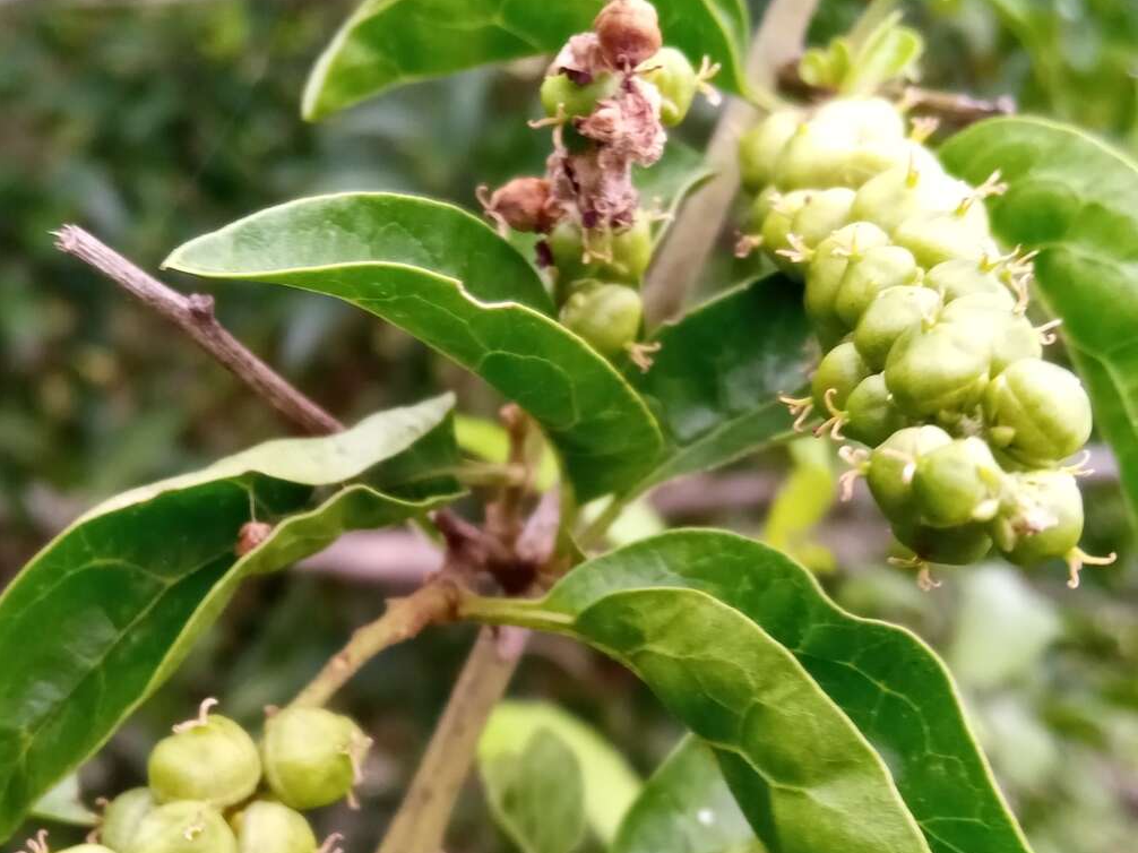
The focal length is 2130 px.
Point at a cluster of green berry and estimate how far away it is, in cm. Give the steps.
Pixel: (919, 338)
Edges: (798, 111), (1071, 579)
Size in pixels = sqrt((1071 - 798)**2 + (579 - 111)**2) = 542 px
True size ~ 3.2 cm
Distance = focal length * true size / size in pixels = 2130 * 3.2 / 542 = 12.6 cm
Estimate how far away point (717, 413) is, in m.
0.157
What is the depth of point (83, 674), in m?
0.144
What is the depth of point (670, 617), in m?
0.133
